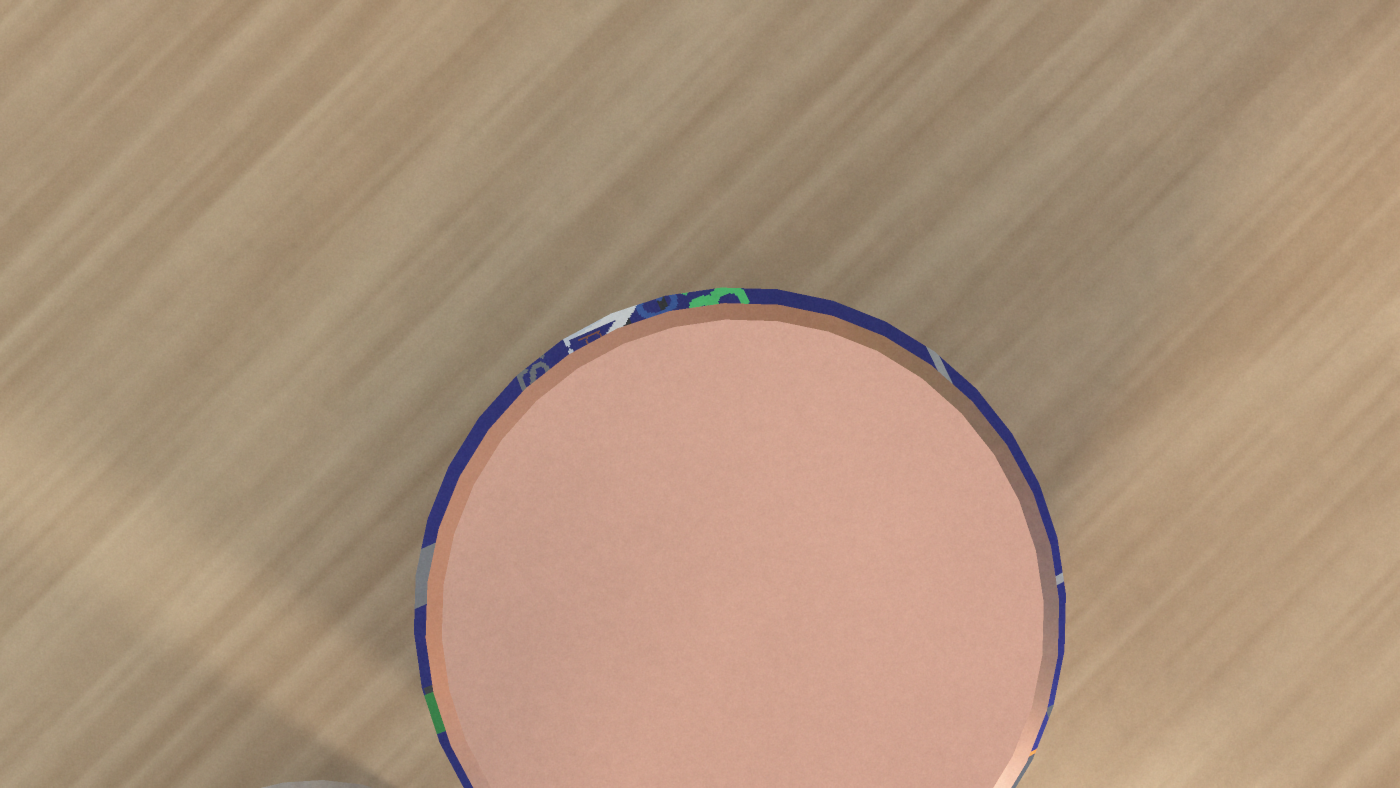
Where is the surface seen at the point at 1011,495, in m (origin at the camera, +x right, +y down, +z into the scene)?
(0.035, 0.011, 0.321)

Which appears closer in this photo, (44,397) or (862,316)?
(862,316)

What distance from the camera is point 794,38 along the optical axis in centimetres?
43.3

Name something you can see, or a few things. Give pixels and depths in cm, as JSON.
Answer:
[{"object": "jar", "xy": [739, 563], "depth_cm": 32.0}]

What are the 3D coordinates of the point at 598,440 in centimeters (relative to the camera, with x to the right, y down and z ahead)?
(-1.1, 0.5, 32.1)

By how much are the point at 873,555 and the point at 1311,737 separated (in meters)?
0.14

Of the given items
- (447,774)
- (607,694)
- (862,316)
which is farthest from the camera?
(447,774)

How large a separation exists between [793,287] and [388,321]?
0.203 ft

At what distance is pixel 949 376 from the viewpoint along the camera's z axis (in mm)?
340

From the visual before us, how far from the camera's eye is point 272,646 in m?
0.43

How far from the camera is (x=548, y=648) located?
1.050 ft

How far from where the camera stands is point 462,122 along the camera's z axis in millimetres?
433

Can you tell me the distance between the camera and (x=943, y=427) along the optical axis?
321 mm

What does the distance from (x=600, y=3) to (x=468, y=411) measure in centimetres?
6.5

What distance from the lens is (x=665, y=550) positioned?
0.32m

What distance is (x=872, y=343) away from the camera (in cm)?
32.2

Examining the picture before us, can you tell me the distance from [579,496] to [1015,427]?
127mm

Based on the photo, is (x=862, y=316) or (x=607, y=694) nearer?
(x=607, y=694)
